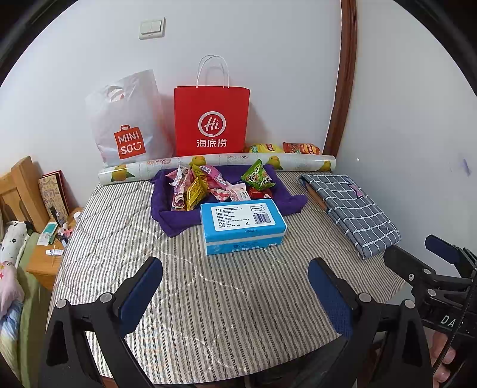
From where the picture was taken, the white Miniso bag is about 15.1in away.
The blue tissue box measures 3.9in across.
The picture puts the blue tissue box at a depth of 12.9in.
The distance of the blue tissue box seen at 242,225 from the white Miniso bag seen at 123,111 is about 17.4in.
